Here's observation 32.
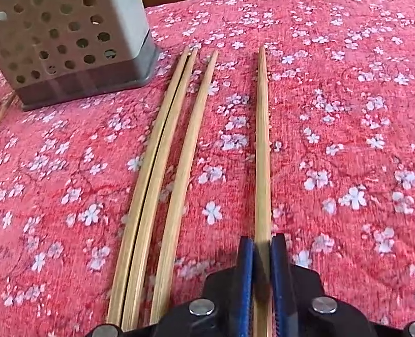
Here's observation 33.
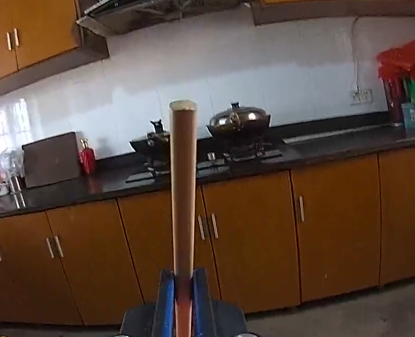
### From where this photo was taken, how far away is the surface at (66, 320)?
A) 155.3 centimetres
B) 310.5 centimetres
A) 155.3 centimetres

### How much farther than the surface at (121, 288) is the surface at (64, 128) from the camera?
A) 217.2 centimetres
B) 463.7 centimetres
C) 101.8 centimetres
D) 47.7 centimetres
D) 47.7 centimetres

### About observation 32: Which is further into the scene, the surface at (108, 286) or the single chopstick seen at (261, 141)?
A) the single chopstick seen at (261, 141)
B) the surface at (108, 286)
A) the single chopstick seen at (261, 141)

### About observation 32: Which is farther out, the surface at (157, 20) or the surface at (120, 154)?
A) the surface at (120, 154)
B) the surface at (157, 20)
B) the surface at (157, 20)

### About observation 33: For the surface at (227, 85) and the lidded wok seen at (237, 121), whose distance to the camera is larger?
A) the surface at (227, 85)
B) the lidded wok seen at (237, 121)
A) the surface at (227, 85)

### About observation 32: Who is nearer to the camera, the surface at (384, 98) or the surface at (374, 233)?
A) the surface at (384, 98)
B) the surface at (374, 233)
B) the surface at (374, 233)

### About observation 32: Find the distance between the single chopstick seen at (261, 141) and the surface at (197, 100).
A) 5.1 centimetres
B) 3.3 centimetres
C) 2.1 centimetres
A) 5.1 centimetres

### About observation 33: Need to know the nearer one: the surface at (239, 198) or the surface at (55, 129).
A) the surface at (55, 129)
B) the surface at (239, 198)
B) the surface at (239, 198)

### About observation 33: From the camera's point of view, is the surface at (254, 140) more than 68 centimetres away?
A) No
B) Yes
B) Yes

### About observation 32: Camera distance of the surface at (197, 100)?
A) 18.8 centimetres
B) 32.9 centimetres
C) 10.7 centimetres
A) 18.8 centimetres

